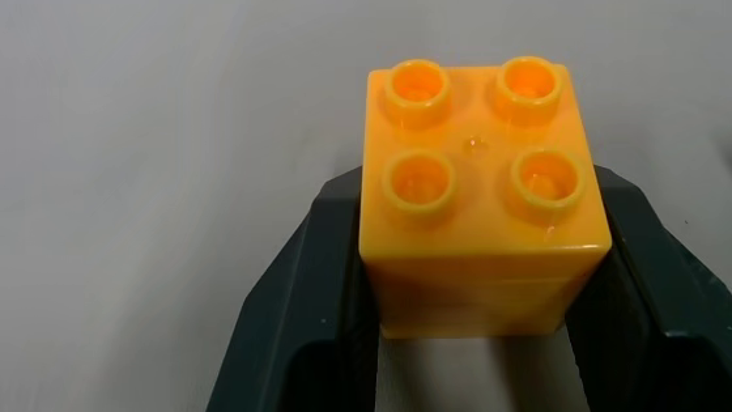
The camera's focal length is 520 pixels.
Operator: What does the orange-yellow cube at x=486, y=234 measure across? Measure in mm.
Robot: about 32 millimetres
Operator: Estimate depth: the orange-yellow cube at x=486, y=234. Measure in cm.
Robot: about 6.5 centimetres
